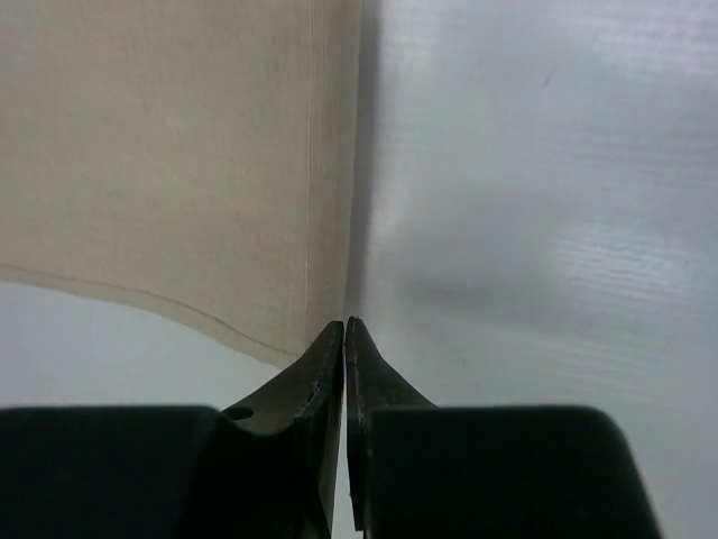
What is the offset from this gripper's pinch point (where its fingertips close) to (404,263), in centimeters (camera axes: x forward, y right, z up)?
(2.0, 2.2, 2.3)

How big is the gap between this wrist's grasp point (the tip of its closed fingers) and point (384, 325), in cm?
3.7

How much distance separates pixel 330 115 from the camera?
151 mm

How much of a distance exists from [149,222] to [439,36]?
0.456ft

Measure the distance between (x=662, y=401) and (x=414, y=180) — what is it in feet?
0.411

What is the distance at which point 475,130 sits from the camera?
145 mm

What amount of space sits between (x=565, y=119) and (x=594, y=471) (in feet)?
0.431

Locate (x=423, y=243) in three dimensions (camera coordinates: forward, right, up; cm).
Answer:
(16.5, 2.3, 1.1)

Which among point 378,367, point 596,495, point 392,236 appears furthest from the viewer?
point 392,236

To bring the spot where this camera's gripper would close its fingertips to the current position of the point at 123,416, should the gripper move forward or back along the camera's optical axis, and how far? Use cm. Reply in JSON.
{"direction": "back", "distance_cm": 11.5}

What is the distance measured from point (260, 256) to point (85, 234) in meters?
0.092

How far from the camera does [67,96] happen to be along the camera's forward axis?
0.177 metres

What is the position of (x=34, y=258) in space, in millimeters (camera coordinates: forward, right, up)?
(220, -165, 7)

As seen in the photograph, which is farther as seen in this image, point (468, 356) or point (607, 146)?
point (468, 356)

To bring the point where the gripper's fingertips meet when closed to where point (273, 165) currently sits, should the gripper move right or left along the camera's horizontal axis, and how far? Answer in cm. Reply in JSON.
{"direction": "left", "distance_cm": 2.7}

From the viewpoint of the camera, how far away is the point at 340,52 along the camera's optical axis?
144 mm

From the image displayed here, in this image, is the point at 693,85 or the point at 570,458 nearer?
the point at 570,458

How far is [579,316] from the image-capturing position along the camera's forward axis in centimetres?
16.1

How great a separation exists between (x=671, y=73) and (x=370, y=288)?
117 millimetres

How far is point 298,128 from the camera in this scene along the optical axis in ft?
0.511

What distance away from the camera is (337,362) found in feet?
0.352

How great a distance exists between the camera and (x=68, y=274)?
0.717 feet

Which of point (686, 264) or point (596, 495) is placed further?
point (686, 264)

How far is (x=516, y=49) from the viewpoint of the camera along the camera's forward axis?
0.133 metres

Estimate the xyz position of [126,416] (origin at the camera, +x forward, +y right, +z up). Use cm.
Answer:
(3.4, -1.8, -1.1)

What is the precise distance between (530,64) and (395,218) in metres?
0.065

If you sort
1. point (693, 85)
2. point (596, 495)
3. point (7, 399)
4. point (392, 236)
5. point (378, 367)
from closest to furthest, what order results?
point (596, 495), point (378, 367), point (693, 85), point (392, 236), point (7, 399)
